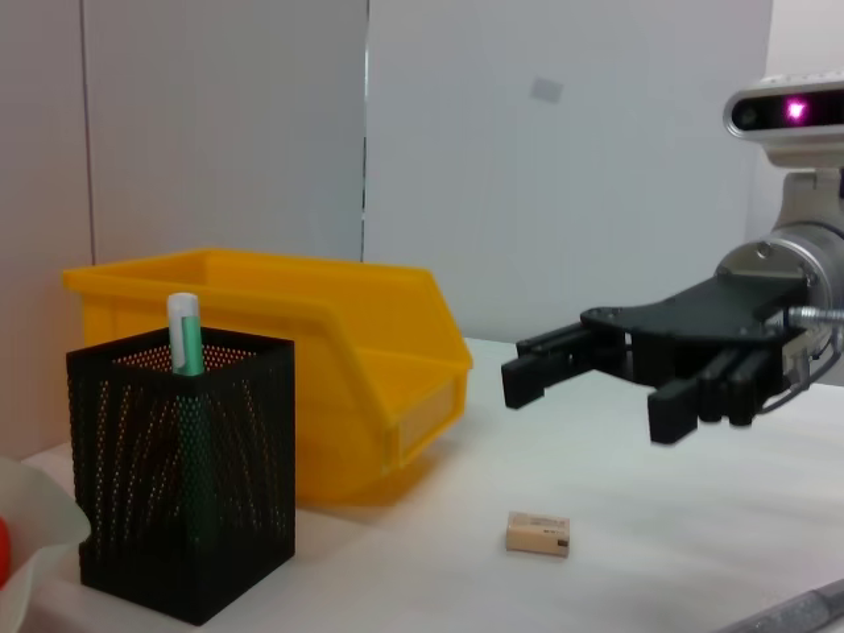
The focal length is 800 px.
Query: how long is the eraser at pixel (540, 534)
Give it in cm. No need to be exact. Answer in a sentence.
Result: From one end to the other, the eraser at pixel (540, 534) is roughly 3 centimetres.
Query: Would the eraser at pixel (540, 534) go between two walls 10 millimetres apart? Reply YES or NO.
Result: NO
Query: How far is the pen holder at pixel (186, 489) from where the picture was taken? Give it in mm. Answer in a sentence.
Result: The pen holder at pixel (186, 489) has a depth from the camera of 333 millimetres.
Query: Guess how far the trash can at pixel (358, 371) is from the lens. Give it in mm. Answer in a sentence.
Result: The trash can at pixel (358, 371) lies at roughly 422 millimetres from the camera.
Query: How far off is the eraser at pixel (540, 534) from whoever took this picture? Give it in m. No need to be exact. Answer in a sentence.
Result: The camera is separated from the eraser at pixel (540, 534) by 0.41 metres.
